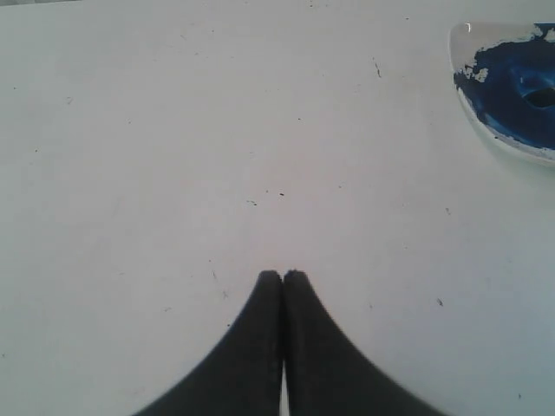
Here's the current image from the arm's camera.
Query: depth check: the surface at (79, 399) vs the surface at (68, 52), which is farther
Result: the surface at (68, 52)
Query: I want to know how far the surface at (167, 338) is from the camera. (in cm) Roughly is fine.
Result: 24 cm
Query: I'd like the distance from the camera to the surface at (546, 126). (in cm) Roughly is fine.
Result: 34 cm
